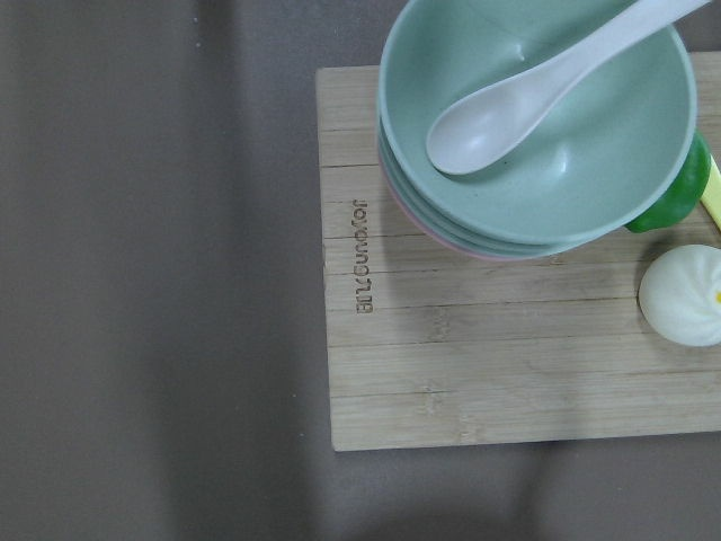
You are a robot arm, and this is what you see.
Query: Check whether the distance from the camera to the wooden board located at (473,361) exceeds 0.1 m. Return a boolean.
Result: True
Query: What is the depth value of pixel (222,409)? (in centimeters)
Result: Approximately 33.1 cm.
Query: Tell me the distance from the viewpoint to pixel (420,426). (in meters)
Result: Approximately 0.320 m.
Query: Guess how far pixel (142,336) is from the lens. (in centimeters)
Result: Approximately 33.2 cm.
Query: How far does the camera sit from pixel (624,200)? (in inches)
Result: Approximately 9.0 in.
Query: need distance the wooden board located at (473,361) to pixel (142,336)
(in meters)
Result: Approximately 0.210 m.
